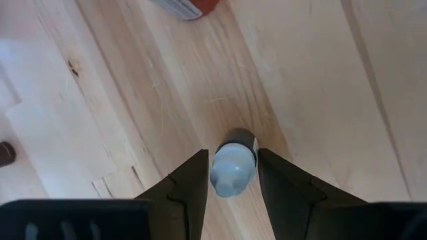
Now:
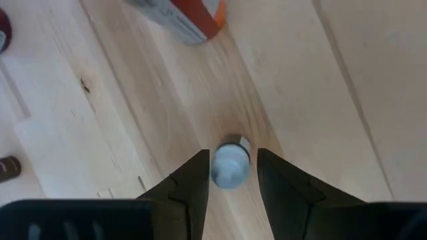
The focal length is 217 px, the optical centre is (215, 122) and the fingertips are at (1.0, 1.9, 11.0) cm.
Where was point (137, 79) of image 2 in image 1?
[127, 61]
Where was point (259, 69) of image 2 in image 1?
[263, 50]
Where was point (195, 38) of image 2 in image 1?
[188, 13]
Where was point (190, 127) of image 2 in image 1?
[186, 116]
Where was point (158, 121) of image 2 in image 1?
[151, 107]
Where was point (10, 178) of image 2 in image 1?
[5, 164]
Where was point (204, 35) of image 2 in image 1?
[199, 10]
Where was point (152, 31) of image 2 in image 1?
[141, 5]
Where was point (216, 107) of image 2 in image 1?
[214, 95]
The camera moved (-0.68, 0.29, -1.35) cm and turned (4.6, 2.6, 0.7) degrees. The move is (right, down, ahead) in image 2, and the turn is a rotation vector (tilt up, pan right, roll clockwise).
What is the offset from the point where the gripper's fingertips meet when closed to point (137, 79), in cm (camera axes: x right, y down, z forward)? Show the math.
Match in image 1: (127, 61)
Lens distortion: small
With the camera's turn undone = (127, 61) rotated by (-4.6, -2.6, -0.7) degrees = (116, 80)
Shift in x = 116 - 137 = -21 px
Pixels from centre = 116 - 215 = -99 px
Depth = (focal length × move right - pixels from centre × move ahead) / shift = (217 × (-0.68) - (-99) × (-1.35)) / (-21) = (-147.56 - 133.65) / (-21) = -281.21 / (-21) = 13.4 cm
Right of the camera = (x - centre x) × depth / focal length = (137 - 215) × 13.4 / 217 = -4.8 cm
Down from the camera = (y - centre y) × depth / focal length = (79 - 122) × 13.4 / 217 = -2.7 cm
Offset = (right, down, depth) - fingertips = (-4.8, -2.7, 13.4) - (1.0, 1.9, 11.0) = (-5.8, -4.6, 2.4) cm
Between the fingers? no
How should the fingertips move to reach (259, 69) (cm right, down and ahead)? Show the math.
Match in image 1: (263, 50)
Lens distortion: small
With the camera's turn undone = (263, 50) rotated by (-4.6, -2.6, -0.7) degrees = (251, 69)
Shift in x = 251 - 259 = -8 px, too small to triangulate
Depth ≈ 12.2 cm
Right of the camera = (x - centre x) × depth / focal length = (259 - 215) × 12.2 / 217 = 2.5 cm
Down from the camera = (y - centre y) × depth / focal length = (69 - 122) × 12.2 / 217 = -3.0 cm
Offset = (right, down, depth) - fingertips = (2.5, -3.0, 12.2) - (1.0, 1.9, 11.0) = (1.5, -4.9, 1.2) cm
Between the fingers? no
